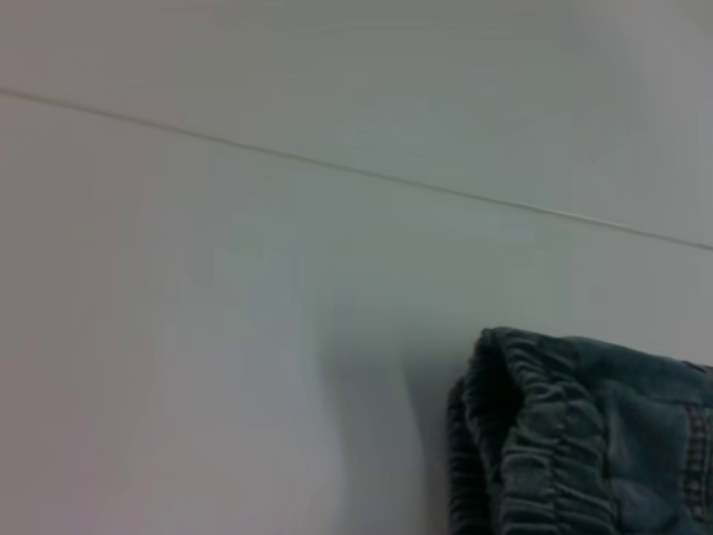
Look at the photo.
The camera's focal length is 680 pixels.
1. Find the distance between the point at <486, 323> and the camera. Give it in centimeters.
32.2cm
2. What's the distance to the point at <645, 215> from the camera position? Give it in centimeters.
44.9cm
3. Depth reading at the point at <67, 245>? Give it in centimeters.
26.8cm
